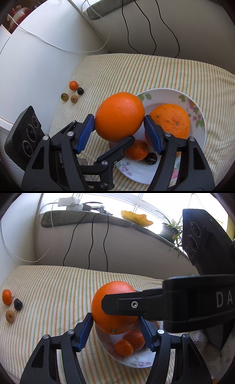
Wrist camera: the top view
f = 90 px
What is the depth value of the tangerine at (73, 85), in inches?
12.2 inches.
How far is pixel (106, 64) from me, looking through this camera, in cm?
30.3 centimetres.
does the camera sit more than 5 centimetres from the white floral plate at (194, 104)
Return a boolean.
True
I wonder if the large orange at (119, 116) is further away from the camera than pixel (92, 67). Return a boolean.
False
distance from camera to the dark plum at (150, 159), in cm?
11.6 centimetres.
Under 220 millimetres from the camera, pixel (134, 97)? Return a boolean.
True
